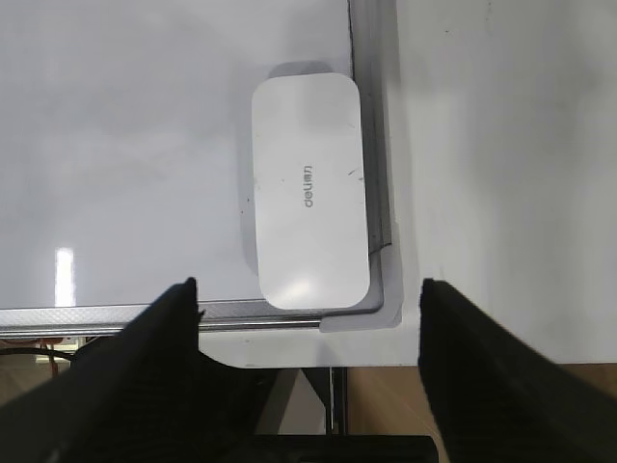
Query: Give me the range from the camera to the spot at (x=281, y=120). Report lengths in centimetres. Round it. Tell me briefly.
Result: 28 centimetres.
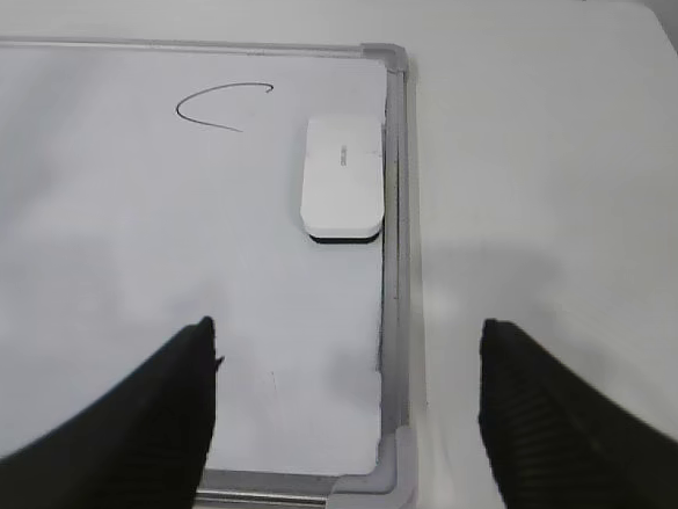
Query: Give me the range from the camera to the spot at (x=558, y=44). Report lengths in centimetres. Round it. Tell me briefly.
Result: 59 centimetres.
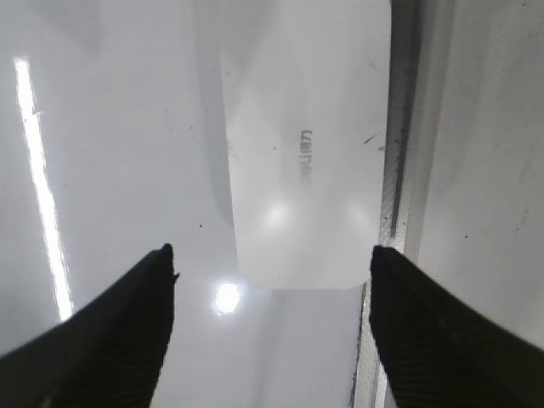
Query: Give me the range from the camera to the spot at (x=158, y=371). Report lengths in centimetres. Round it. Tell me briefly.
Result: 11 centimetres.
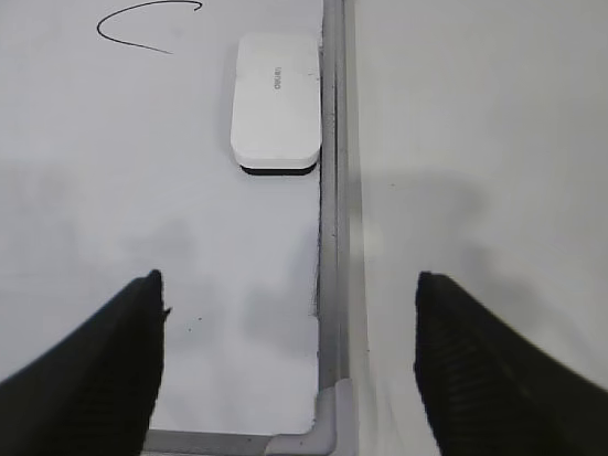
Query: Give me the range from the camera to the spot at (x=551, y=187). Report lengths in centimetres. Round it. Tell me briefly.
Result: 39 centimetres.
